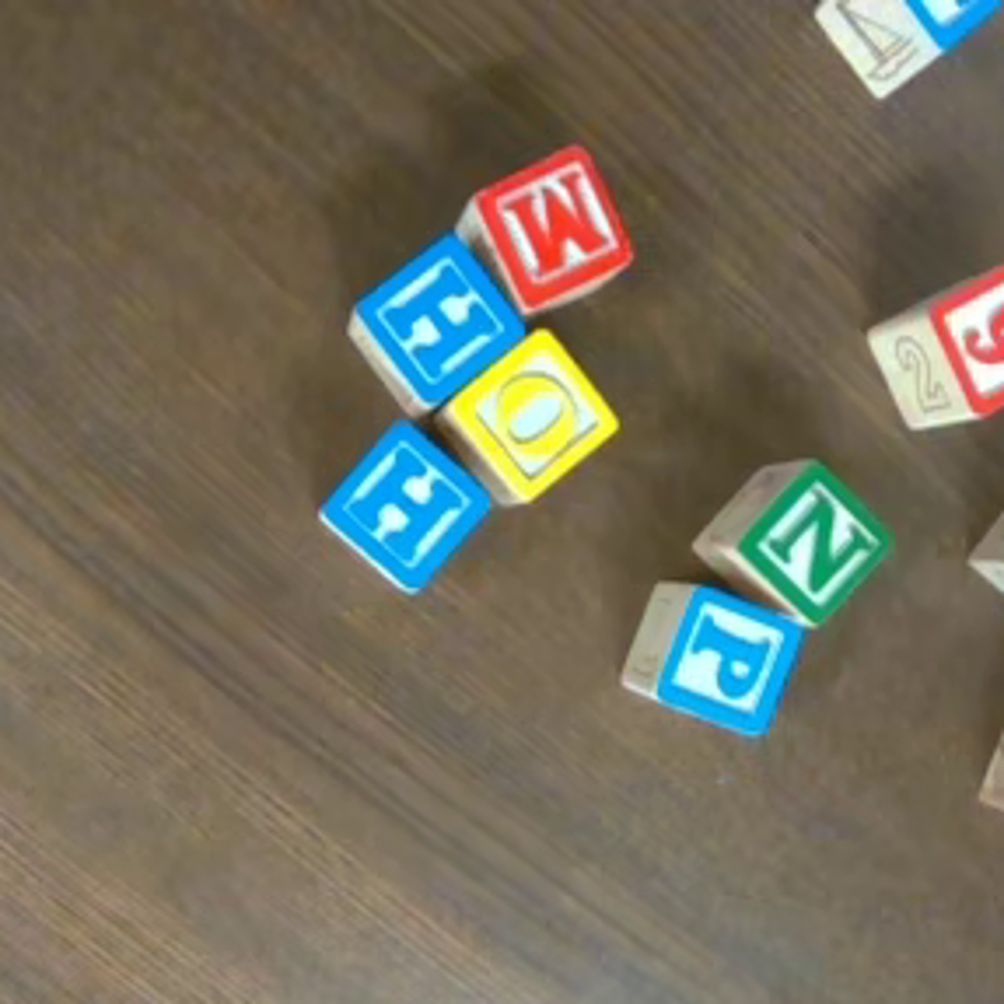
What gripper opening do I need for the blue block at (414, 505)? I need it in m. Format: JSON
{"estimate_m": 0.029}
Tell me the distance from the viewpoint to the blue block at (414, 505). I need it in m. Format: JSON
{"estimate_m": 0.271}
